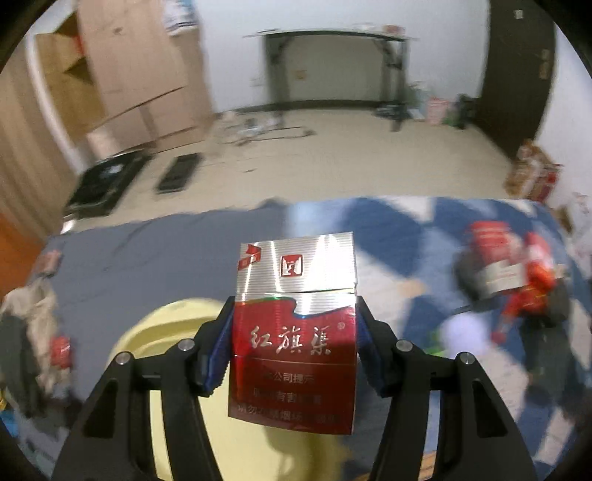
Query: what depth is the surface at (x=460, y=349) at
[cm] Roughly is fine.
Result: 16 cm
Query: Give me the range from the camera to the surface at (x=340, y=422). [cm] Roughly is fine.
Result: 7 cm
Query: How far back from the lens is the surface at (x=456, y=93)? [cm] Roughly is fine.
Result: 125 cm
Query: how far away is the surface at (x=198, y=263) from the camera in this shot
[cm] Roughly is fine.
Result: 27 cm
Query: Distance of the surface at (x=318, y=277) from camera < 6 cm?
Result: no
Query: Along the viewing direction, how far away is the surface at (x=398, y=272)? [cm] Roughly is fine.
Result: 24 cm
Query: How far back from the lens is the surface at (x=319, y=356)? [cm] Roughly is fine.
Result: 8 cm
